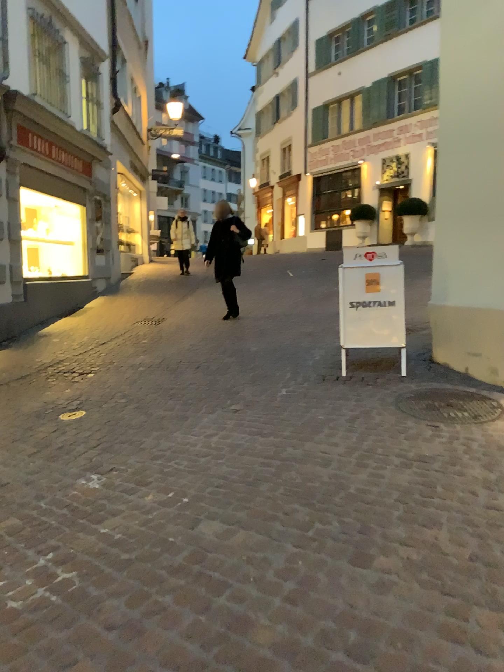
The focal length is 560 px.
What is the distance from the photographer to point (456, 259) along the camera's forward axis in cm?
462

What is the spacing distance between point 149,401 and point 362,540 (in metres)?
2.41

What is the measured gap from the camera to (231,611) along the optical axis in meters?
1.92

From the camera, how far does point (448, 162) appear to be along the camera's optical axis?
4566mm

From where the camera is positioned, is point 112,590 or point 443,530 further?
point 443,530

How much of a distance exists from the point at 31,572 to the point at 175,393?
229 cm

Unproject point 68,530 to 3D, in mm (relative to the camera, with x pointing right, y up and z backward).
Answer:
(-840, -928, -2562)

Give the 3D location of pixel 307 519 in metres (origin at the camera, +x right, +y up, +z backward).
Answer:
(0.25, -0.85, -2.48)

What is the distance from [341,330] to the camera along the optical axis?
475 cm

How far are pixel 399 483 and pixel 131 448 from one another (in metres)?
1.63

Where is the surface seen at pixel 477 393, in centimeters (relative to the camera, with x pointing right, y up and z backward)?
(169, -49, -416)

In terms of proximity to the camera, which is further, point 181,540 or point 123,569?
point 181,540

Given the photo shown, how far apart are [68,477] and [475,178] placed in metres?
3.73

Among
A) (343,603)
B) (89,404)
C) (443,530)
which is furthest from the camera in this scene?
(89,404)

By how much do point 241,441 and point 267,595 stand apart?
150 centimetres

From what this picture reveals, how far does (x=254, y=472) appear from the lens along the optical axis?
3.00 meters

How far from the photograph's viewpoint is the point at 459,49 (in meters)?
4.42

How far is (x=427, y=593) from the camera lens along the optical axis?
194cm

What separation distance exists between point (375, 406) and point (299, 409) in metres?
0.53

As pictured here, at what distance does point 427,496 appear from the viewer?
2.62 metres

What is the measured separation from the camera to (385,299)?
4.73m

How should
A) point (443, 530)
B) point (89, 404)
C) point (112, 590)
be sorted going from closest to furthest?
point (112, 590) → point (443, 530) → point (89, 404)
